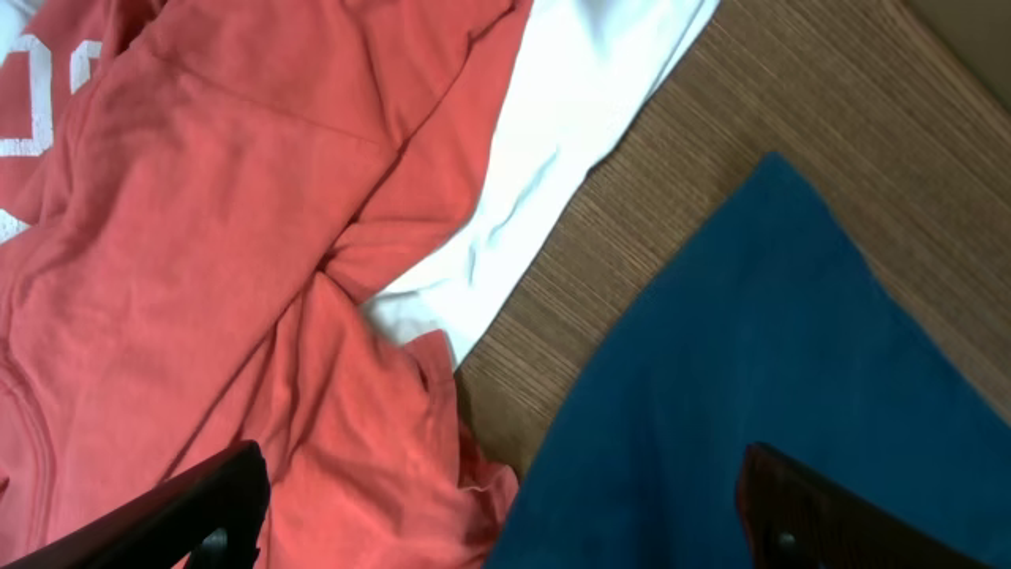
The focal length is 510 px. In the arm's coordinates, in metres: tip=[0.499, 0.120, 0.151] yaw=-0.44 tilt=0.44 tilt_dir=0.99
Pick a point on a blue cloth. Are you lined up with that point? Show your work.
Blue cloth: pixel (766, 350)
Where the gripper would land: (480, 347)
Gap right in the picture: about 0.148 m
Gap up in the picture: about -0.001 m
Picture right, in the arm's axes = (cos(yaw), sin(yaw)) = (cos(-0.44), sin(-0.44)) = (0.905, -0.426)
Picture up, in the arm's axes = (-sin(yaw), cos(yaw)) = (0.426, 0.905)
Move = gap right * picture right + gap up * picture up = 0.148 * (0.905, -0.426) + (-0.001) * (0.426, 0.905) = (0.134, -0.064) m
Goal = tip + move = (0.499, 0.120) + (0.134, -0.064) = (0.633, 0.056) m
Distance to move = sqrt(0.134^2 + (-0.064)^2) = 0.148 m
Lined up (within 0.02 m)? 0.148 >= 0.02, so no
